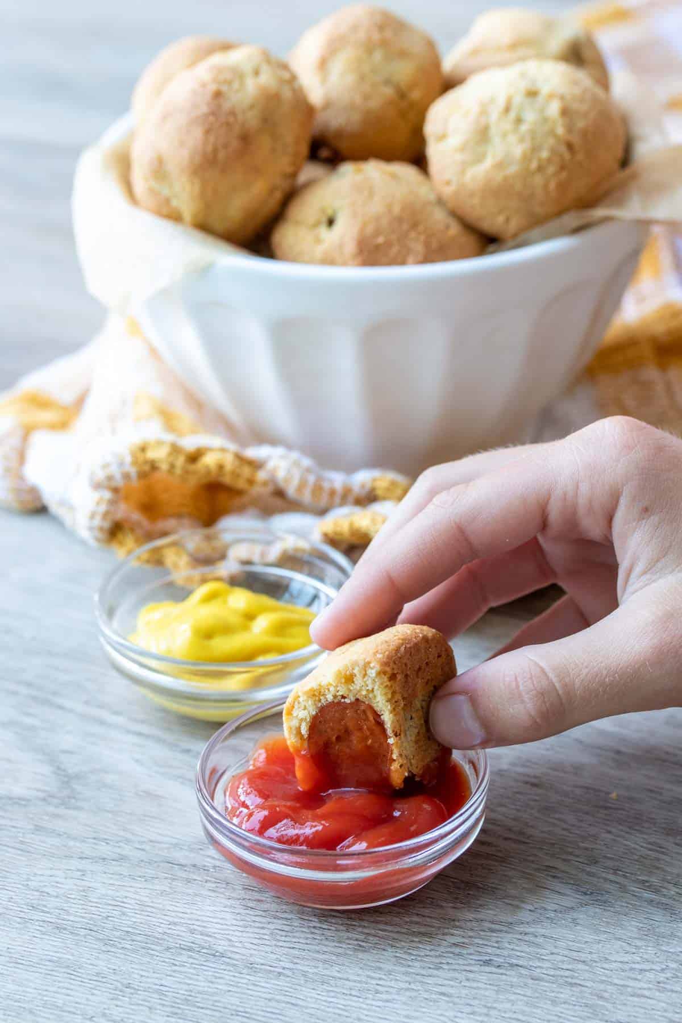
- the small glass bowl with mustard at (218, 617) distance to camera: 53.7 cm
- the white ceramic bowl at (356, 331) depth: 57.6 cm
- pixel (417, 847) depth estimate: 44.6 cm
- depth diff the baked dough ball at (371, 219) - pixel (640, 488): 10.3 cm
